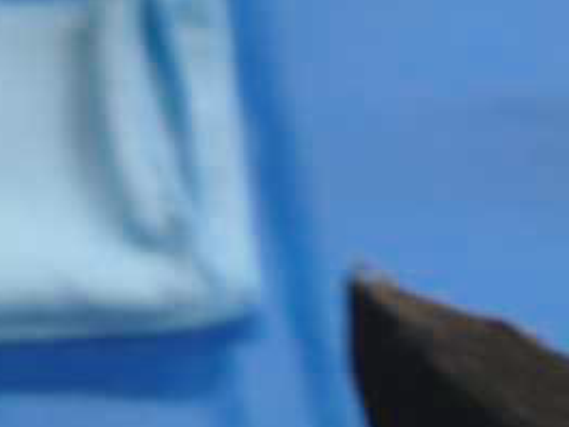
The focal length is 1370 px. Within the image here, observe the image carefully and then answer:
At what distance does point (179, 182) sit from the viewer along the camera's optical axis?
0.445 meters

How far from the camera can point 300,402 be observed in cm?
41.2

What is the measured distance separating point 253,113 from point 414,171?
61mm

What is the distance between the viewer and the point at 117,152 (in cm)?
45.0

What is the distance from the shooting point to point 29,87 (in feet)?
1.565

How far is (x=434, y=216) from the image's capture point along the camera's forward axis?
0.463 metres

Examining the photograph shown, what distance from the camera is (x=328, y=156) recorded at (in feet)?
1.564

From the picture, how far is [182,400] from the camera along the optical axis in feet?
1.341

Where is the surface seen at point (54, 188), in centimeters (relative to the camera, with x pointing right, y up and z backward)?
(-7.4, 0.8, -44.1)

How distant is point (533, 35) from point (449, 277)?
0.122 m

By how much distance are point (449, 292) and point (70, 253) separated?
121mm

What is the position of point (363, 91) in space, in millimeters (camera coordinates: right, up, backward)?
(28, 44, -499)

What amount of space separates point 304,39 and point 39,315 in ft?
0.536

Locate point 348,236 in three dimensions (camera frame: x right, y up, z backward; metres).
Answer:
(0.021, -0.007, -0.454)

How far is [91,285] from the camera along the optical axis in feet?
1.342

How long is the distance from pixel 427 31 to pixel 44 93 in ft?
0.480

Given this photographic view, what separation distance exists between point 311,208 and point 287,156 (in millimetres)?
24

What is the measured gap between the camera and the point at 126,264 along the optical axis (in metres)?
0.414
